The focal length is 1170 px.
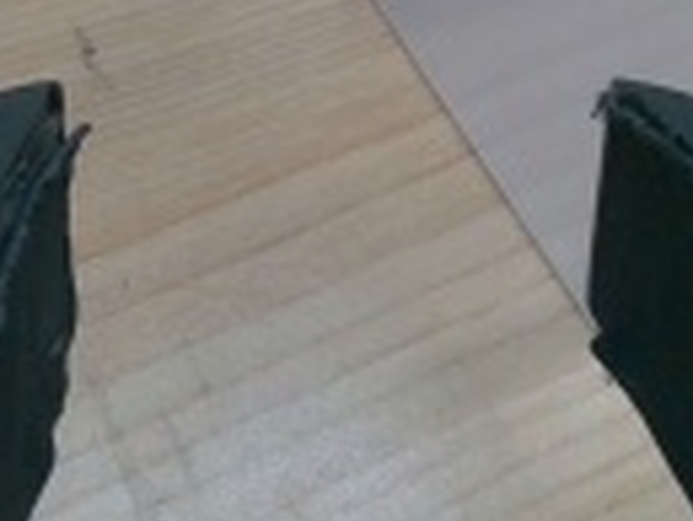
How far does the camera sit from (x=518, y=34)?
0.612 ft

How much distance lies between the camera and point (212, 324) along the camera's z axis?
0.197 metres

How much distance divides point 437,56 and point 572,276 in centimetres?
4.6

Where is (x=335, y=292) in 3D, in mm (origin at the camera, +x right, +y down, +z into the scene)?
(-2, 5, 202)

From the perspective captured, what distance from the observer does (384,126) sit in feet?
0.713

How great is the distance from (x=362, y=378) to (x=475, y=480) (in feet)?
0.076

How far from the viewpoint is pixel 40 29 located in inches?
8.66

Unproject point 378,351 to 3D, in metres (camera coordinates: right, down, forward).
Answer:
(0.005, 0.014, 0.198)

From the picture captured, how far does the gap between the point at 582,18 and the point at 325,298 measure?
6.4 cm

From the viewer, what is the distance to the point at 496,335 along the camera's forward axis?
7.90 inches

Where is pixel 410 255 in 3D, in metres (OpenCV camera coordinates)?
(0.011, -0.001, 0.206)

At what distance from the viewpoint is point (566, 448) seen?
19.4 cm

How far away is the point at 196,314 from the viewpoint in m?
0.197

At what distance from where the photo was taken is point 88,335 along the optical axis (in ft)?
0.637

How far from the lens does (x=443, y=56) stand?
211 mm
